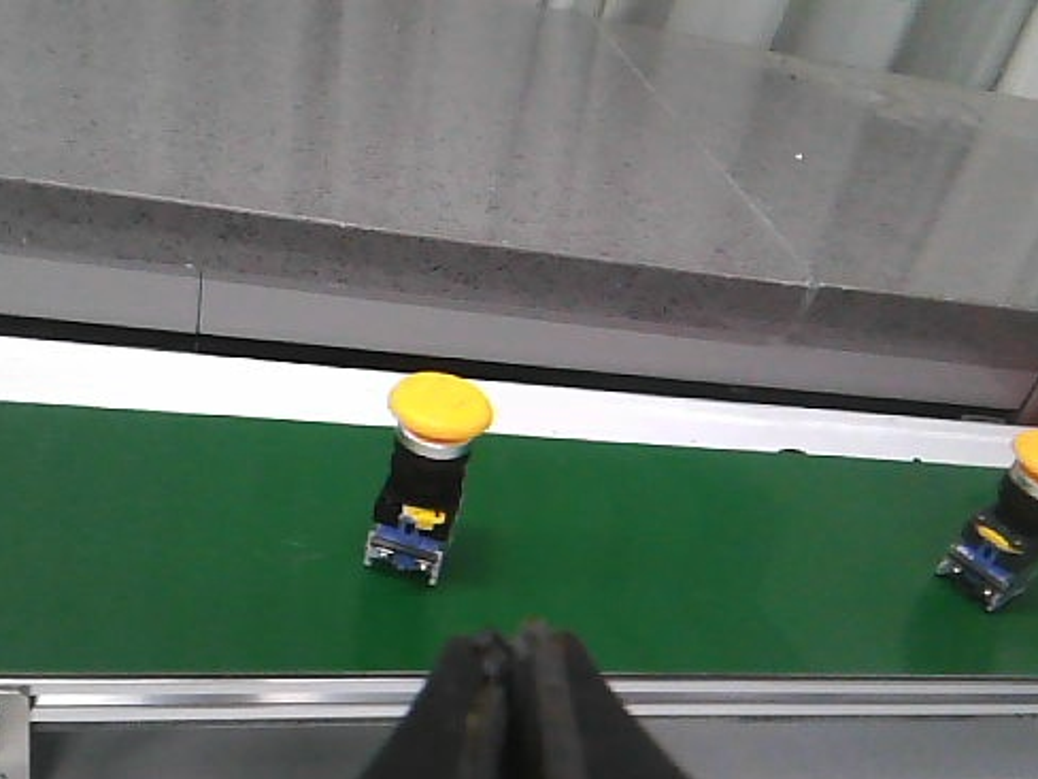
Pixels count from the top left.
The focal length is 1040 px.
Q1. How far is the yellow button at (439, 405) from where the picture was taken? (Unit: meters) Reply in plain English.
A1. Relative to the camera, the yellow button at (439, 405) sits at a depth of 0.364 meters.

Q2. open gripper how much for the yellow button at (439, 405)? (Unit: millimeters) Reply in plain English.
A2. The real-world width of the yellow button at (439, 405) is close to 36 millimeters.

